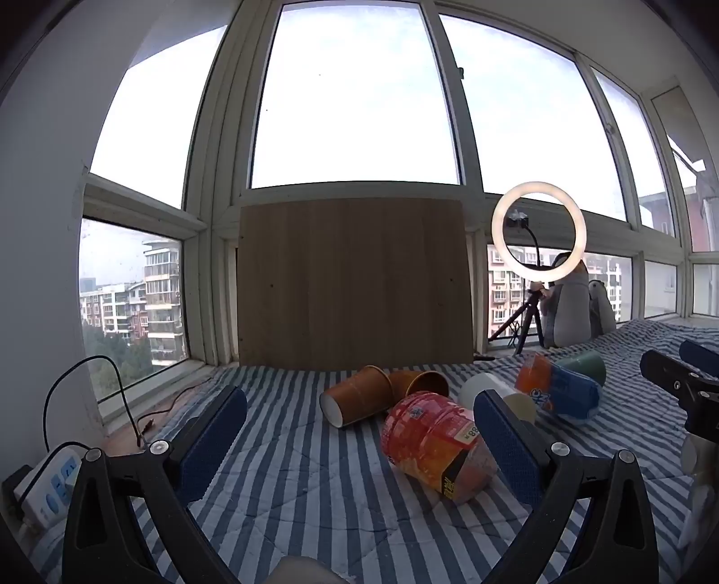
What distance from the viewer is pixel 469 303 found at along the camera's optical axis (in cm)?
62.8

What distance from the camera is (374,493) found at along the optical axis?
0.213 m

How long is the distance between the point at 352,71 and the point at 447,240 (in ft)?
2.083

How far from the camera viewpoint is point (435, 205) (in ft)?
2.083

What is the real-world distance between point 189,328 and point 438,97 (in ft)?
3.262

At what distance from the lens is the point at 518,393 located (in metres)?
0.255

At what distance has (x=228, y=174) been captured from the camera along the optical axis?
0.629m

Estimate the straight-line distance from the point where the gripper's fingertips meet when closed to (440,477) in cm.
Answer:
14.0

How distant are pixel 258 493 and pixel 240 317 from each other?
18.46 inches

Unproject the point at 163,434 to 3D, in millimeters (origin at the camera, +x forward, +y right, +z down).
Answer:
(279, -272, 176)

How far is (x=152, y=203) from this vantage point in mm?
388

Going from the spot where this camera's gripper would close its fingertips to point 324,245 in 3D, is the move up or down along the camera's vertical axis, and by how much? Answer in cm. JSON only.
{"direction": "up", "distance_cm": 17.3}

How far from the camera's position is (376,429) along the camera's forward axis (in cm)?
34.4

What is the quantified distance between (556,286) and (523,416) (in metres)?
0.612

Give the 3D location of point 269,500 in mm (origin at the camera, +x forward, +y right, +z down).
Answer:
(196, -83, 177)

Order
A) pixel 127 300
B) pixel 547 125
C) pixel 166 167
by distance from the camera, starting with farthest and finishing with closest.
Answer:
1. pixel 547 125
2. pixel 166 167
3. pixel 127 300

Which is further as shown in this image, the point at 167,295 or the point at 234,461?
the point at 167,295

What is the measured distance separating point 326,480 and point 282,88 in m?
0.969

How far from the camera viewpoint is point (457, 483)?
18.1 cm

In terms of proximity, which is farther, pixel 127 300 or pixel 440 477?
pixel 127 300

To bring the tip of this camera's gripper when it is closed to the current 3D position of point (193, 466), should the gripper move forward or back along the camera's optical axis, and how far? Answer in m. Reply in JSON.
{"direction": "back", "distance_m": 0.070}

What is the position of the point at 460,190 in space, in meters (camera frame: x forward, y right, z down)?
(0.668, 0.269, -0.314)

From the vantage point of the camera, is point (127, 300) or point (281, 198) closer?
point (127, 300)

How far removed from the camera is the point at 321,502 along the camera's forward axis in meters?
0.202

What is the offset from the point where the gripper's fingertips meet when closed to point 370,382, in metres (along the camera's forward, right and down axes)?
(0.239, 0.013, 0.069)

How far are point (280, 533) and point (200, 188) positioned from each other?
75.1cm

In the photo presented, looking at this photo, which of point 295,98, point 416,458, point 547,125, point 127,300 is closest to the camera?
point 416,458
